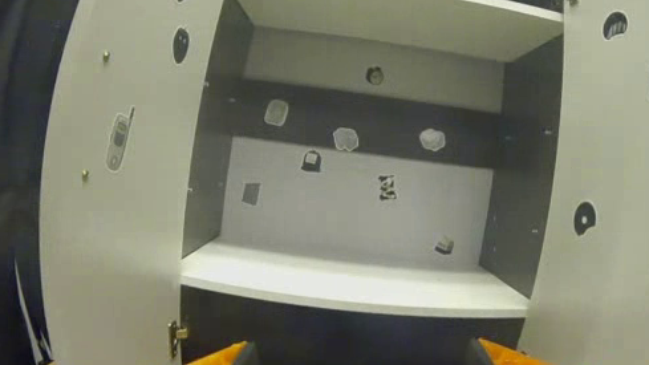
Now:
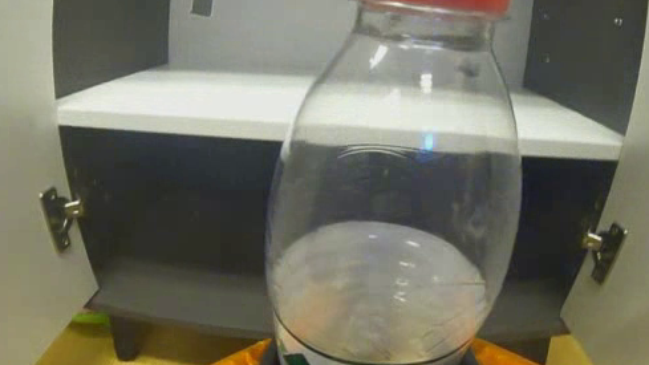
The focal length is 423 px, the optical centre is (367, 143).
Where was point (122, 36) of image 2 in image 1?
[198, 217]
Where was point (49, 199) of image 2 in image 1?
[173, 327]
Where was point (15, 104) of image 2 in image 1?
[162, 273]
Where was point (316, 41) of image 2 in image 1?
[333, 231]
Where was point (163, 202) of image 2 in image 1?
[215, 333]
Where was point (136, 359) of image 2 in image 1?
out of view
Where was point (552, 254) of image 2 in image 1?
out of view
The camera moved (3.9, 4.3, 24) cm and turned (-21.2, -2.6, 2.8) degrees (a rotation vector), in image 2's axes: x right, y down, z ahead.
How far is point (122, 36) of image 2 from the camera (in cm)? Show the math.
In image 1: (198, 217)
Lens distortion: too large to triangulate
Estimated depth ~ 38.5 cm
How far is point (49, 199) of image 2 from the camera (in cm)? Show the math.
In image 1: (173, 327)
Lens distortion: too large to triangulate
Estimated depth ~ 25.6 cm
